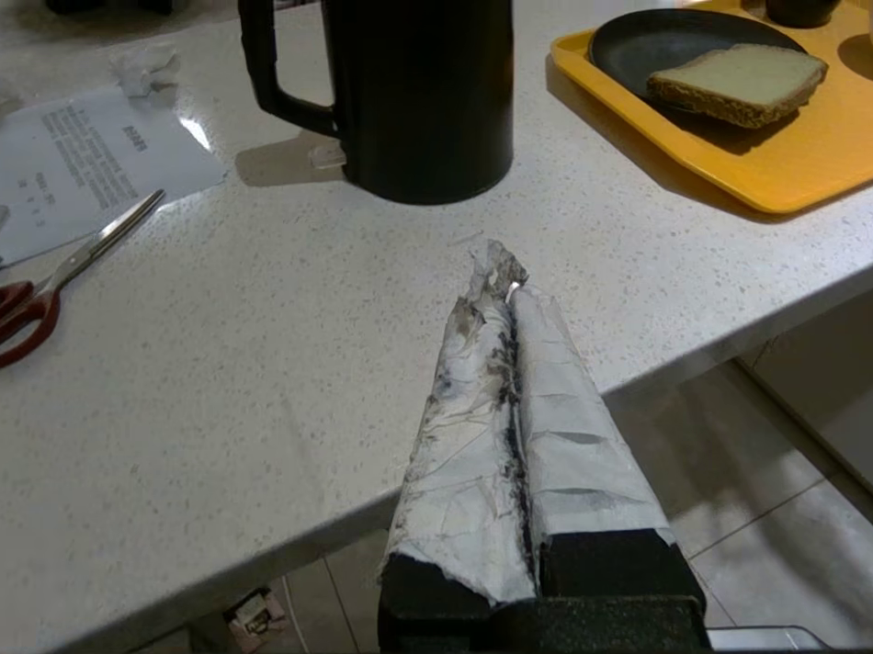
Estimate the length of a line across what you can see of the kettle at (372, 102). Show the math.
True span ~ 17.4 cm
Opposite edges: (258, 102), (512, 102)
Span in pixels = 512 - 258 = 254 px
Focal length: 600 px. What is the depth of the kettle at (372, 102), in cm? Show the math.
Distance from the camera = focal length * true span / span in pixels = 600 * 17.4 / 254 = 41.1 cm
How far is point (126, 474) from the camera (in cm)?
31.1
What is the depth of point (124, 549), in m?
0.285
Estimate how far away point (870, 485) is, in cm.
108.5
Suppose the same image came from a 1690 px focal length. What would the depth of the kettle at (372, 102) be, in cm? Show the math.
Distance from the camera = focal length * true span / span in pixels = 1690 * 17.4 / 254 = 115.8 cm
